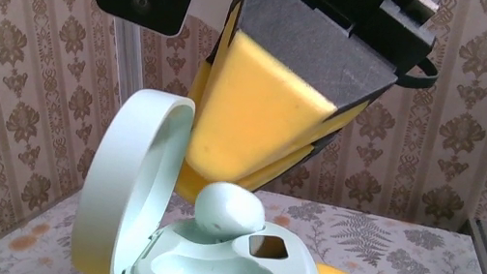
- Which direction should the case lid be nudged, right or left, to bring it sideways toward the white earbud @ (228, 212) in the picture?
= right
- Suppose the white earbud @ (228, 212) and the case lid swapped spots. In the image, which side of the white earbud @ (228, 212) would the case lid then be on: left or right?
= right
